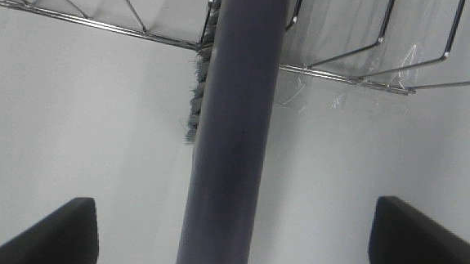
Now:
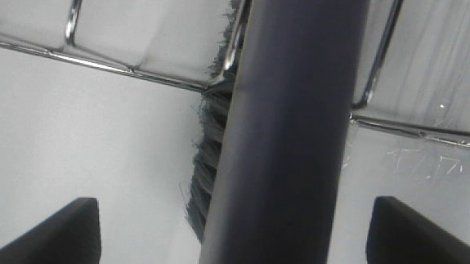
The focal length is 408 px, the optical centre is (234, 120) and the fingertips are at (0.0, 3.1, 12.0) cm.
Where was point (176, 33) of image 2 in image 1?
[177, 6]
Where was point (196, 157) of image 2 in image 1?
[192, 100]
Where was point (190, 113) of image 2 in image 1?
[188, 66]
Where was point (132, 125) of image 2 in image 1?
[144, 75]
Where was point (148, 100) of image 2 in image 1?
[156, 56]
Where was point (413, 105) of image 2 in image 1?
[354, 60]
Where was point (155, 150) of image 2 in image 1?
[162, 95]
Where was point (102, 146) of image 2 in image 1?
[121, 92]
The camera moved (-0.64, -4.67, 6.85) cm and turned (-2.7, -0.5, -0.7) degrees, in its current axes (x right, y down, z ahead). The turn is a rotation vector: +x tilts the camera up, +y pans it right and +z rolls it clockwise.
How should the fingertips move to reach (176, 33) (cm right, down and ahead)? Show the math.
Same point in image 1: (177, 6)
Lens distortion: small
Corrected for the turn = (177, 6) rotated by (2.7, 0.5, 0.7) degrees = (181, -16)
Disparity in y = -16 − 33 = -49 px
Pixels from centre = -16 − 120 = -136 px
Depth = (focal length × move down − pixels from centre × move ahead) / disparity = (408 × (-4.67) − (-136) × 6.85) / (-49) = (-1905.36 − (-931.6)) / (-49) = -973.76 / (-49) = 19.9 cm
Right of the camera = (x − centre x) × depth / focal length = (176 − 234) × 19.9 / 408 = -2.8 cm
Down from the camera = (y − centre y) × depth / focal length = (33 − 120) × 19.9 / 408 = -4.2 cm
From the fingertips = (right, down, depth) − fingertips = (-2.8, -4.2, 19.9) − (0.0, 3.1, 12.0) = (-2.8, -7.3, 7.9) cm
Is that point where the fingertips would close? no
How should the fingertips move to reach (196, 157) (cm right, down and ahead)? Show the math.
Same point in image 1: (192, 100)
Lens distortion: small
Corrected for the turn = (192, 100) rotated by (2.7, 0.5, 0.7) degrees = (196, 80)
Disparity in y = 80 − 157 = -77 px
Pixels from centre = 80 − 120 = -40 px
Depth = (focal length × move down − pixels from centre × move ahead) / disparity = (408 × (-4.67) − (-40) × 6.85) / (-77) = (-1905.36 − (-274)) / (-77) = -1631.36 / (-77) = 21.2 cm
Right of the camera = (x − centre x) × depth / focal length = (196 − 234) × 21.2 / 408 = -2.0 cm
Down from the camera = (y − centre y) × depth / focal length = (157 − 120) × 21.2 / 408 = 1.9 cm
From the fingertips = (right, down, depth) − fingertips = (-2.0, 1.9, 21.2) − (0.0, 3.1, 12.0) = (-2.0, -1.2, 9.2) cm
Is that point where the fingertips would close? no
